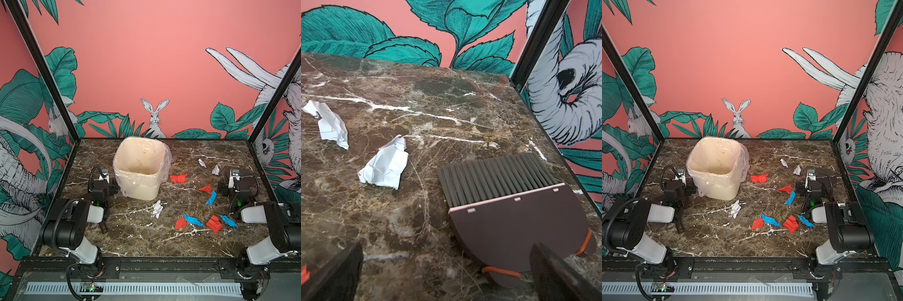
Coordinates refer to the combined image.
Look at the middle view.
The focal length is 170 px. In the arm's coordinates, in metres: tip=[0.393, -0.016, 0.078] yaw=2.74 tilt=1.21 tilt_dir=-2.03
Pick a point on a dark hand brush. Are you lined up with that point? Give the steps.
Dark hand brush: at (514, 224)
Spot straight below the gripper: (432, 276)
Error right in the image ≈ 0.076 m
Error up in the image ≈ 0.038 m
Image right, in the arm's axes = (cos(yaw), sin(yaw)) = (cos(2.74), sin(2.74)) = (-0.920, 0.391)
Image up, in the arm's axes = (-sin(yaw), cos(yaw)) = (-0.391, -0.920)
Move = error right * image right + error up * image up = 0.076 * (-0.920, 0.391) + 0.038 * (-0.391, -0.920) = (-0.085, -0.005) m
Goal = tip + move = (0.393, -0.016) + (-0.085, -0.005) = (0.308, -0.021) m
Distance to move = sqrt((-0.085)^2 + (-0.005)^2) = 0.085 m
Lined up (within 0.02 m)? 0.085 >= 0.02, so no
